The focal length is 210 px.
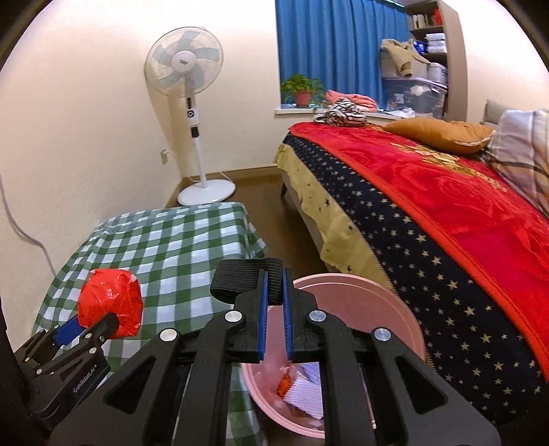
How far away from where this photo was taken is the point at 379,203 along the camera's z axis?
320 mm

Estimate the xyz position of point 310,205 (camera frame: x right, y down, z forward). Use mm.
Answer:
(118, -63, 670)

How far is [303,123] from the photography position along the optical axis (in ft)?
3.04

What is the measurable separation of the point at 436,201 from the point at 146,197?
3.594 ft

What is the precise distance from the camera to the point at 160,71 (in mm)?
782

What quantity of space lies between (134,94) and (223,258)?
3.173 ft

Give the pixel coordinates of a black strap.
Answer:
(245, 278)

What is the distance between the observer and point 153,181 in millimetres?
997

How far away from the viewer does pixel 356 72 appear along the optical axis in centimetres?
169.8

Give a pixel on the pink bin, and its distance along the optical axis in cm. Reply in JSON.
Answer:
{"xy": [394, 315], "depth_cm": 26.8}

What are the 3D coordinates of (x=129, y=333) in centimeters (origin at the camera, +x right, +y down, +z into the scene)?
(-14.2, 10.6, 15.2)

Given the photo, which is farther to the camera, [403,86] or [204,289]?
[403,86]

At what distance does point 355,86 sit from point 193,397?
2.50 meters

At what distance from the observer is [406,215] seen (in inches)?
10.38

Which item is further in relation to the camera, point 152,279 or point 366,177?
point 366,177

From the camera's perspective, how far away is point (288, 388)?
0.32 m

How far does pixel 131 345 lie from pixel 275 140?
1.50 m

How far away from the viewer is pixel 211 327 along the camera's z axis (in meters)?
0.07

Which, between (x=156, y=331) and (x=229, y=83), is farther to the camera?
(x=229, y=83)
